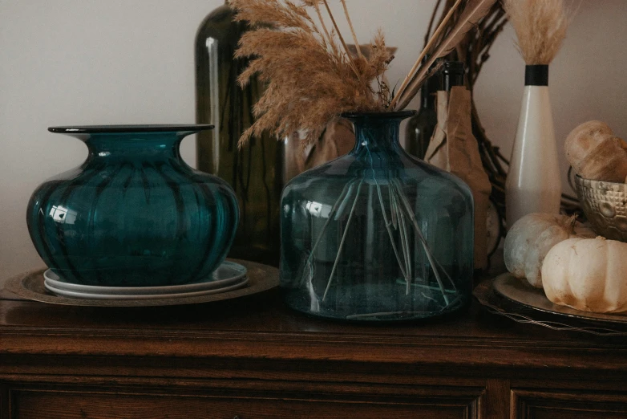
depth from camera for the round teal glass vase near (132,210)
Measure in m. A rough figure will do. Number only.
1.2
Check which of the stacked plate near (204,287) and the dark olive green glass bottle near (423,119) is farther from the camera.
dark olive green glass bottle
Which of the white ceramic bottle vase near (534,153) and the spot at (590,63) is at the front, depth-wise?
white ceramic bottle vase near (534,153)
Please report the distance between the lens and the paper bag near (462,158). Measure in m. A rough figure will do. Number only.
1.4
Give me the depth of the spot at (572,95). Measure in m. A rough figure will do. Number only.
1.6
Distance of the spot at (579,110) from the lens, in m? A rough figure will do. Number only.
1.6
How far does the spot at (119,168) lie from the point of view of this shot, in m? A rough figure will do. Number only.
1.2
How much is the distance from the paper bag near (462,158) to the round teal glass vase near (132,210), in m? A rough figure will do. Number only.
0.5
